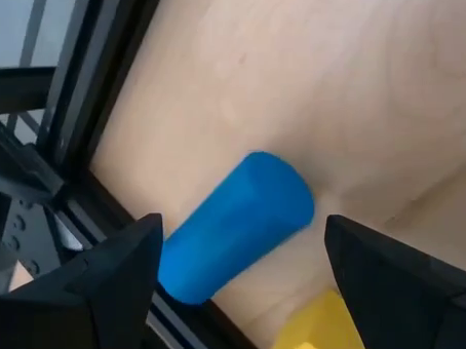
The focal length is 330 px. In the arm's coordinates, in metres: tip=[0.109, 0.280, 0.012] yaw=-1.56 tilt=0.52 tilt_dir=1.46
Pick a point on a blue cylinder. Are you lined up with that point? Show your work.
Blue cylinder: at (257, 208)
Going straight down, the gripper lands at: (248, 233)
Gap right in the image ≈ 0.006 m
Gap up in the image ≈ 0.012 m
Image right, in the arm's axes = (cos(yaw), sin(yaw)) = (cos(-1.56), sin(-1.56)) = (0.011, -1.000)
Image up, in the arm's axes = (-sin(yaw), cos(yaw)) = (1.000, 0.011)
Move = gap right × image right + gap up × image up = 0.006 × (0.011, -1.000) + 0.012 × (1.000, 0.011) = (0.012, -0.006) m
Goal = tip + move = (0.109, 0.280) + (0.012, -0.006) = (0.121, 0.274) m
Distance to move = √(0.012² + (-0.006)²) = 0.013 m
Lined up (within 0.02 m)? 0.013 < 0.02, so yes
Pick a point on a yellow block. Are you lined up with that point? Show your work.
Yellow block: at (318, 334)
Going straight down, the gripper lands at: (248, 233)
Gap right in the image ≈ 0.026 m
Gap up in the image ≈ -0.029 m
Image right, in the arm's axes = (cos(yaw), sin(yaw)) = (cos(-1.56), sin(-1.56)) = (0.011, -1.000)
Image up, in the arm's axes = (-sin(yaw), cos(yaw)) = (1.000, 0.011)
Move = gap right × image right + gap up × image up = 0.026 × (0.011, -1.000) + (-0.029) × (1.000, 0.011) = (-0.029, -0.026) m
Goal = tip + move = (0.109, 0.280) + (-0.029, -0.026) = (0.080, 0.254) m
Distance to move = √((-0.029)² + (-0.026)²) = 0.039 m
Lined up (within 0.02 m)? 0.039 ≥ 0.02, so no
